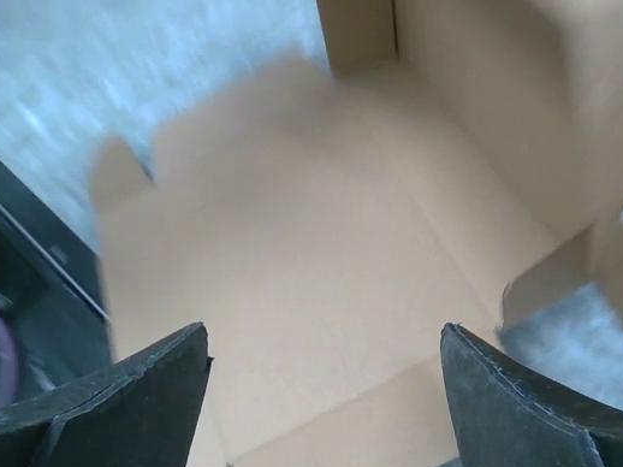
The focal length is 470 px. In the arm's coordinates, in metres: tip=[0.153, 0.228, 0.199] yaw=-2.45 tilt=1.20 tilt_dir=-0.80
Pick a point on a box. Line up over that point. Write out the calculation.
Box: at (326, 219)
Spot straight below the gripper: (395, 388)
Offset right in the picture ≈ -0.048 m
Offset up in the picture ≈ 0.127 m
Picture right, in the arm's axes = (cos(yaw), sin(yaw)) = (cos(-2.45), sin(-2.45)) = (-0.770, -0.638)
Picture up, in the arm's axes = (-sin(yaw), cos(yaw)) = (0.638, -0.770)
Move = offset right · picture right + offset up · picture up = -0.048 · (-0.770, -0.638) + 0.127 · (0.638, -0.770) = (0.118, -0.067) m
Target = tip + move = (0.153, 0.228) + (0.118, -0.067) = (0.271, 0.161) m
Distance to move = √(0.118² + (-0.067)²) = 0.136 m
Lined up already (within 0.02 m)? 0.136 ≥ 0.02, so no
